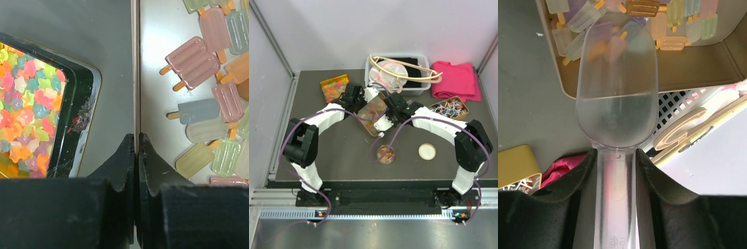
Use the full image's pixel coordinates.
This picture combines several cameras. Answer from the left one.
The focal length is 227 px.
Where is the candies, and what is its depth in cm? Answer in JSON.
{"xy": [226, 87], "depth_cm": 15.0}
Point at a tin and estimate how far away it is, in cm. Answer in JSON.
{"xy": [75, 118], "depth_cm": 24.0}
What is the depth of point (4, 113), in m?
0.317
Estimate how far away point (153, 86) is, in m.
0.157
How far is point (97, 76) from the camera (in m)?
0.248
